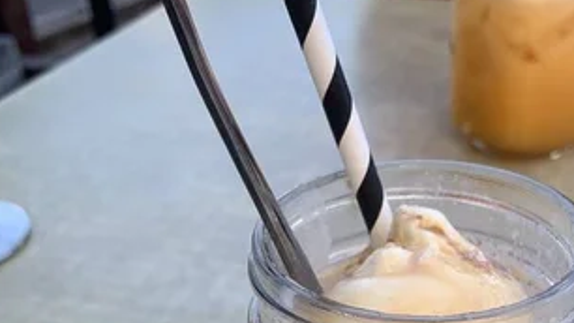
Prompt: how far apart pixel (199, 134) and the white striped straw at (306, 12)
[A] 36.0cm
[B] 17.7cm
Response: [A] 36.0cm

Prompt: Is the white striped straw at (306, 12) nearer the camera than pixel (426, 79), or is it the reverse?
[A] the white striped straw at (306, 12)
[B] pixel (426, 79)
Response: [A] the white striped straw at (306, 12)

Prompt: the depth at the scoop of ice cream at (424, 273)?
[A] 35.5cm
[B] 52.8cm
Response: [A] 35.5cm

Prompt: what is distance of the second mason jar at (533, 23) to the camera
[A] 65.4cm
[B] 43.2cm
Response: [A] 65.4cm

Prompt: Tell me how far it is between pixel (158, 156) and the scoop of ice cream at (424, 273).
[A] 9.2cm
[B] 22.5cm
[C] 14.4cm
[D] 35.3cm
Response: [D] 35.3cm

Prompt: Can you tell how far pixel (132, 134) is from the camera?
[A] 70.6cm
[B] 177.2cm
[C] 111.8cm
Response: [A] 70.6cm

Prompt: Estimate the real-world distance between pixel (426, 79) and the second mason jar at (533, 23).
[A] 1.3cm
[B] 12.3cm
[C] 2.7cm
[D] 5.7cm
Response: [B] 12.3cm

